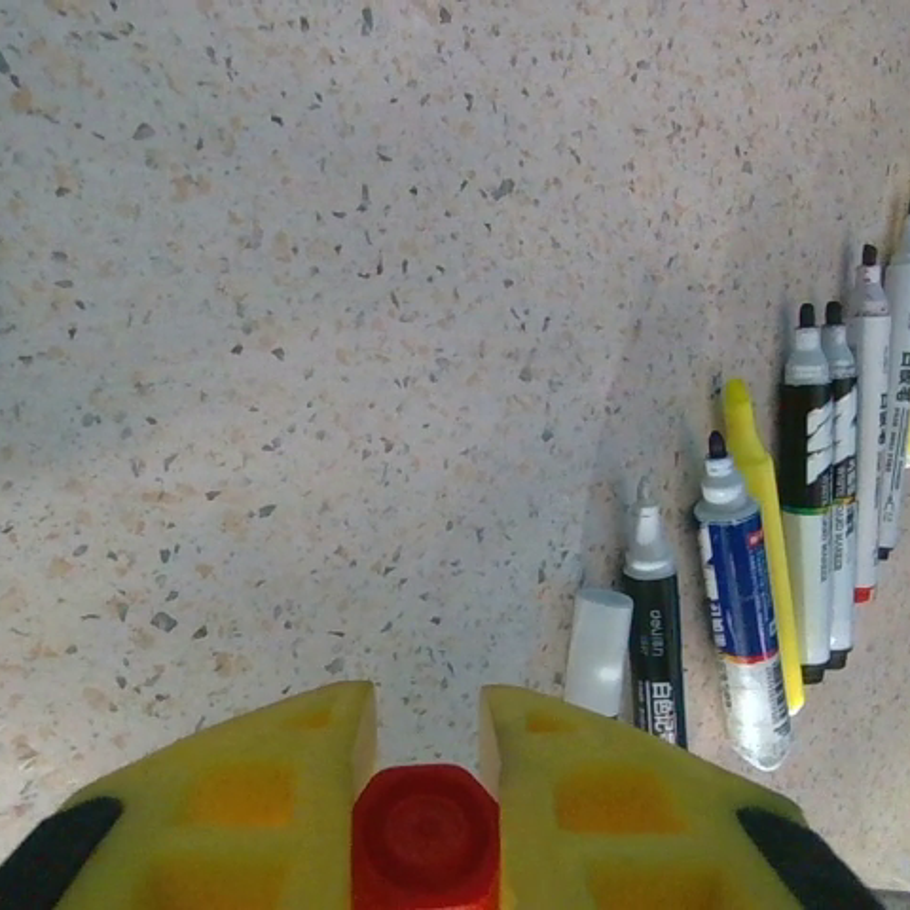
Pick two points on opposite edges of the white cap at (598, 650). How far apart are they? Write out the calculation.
Actual size ≈ 1.6 cm
Opposite edges: (568, 647), (628, 654)
Size in the image = √((628 - 568)² + (654 - 647)²) = 60 px
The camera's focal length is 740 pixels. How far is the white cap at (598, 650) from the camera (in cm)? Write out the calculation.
Distance = focal length × actual size / size in the image = 740 × 1.6 / 60 = 19.7 cm
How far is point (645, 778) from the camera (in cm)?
6.9
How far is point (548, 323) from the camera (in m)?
0.186
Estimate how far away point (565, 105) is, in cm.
18.1
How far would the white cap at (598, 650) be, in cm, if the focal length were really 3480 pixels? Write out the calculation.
Distance = focal length × actual size / size in the image = 3480 × 1.6 / 60 = 92.8 cm
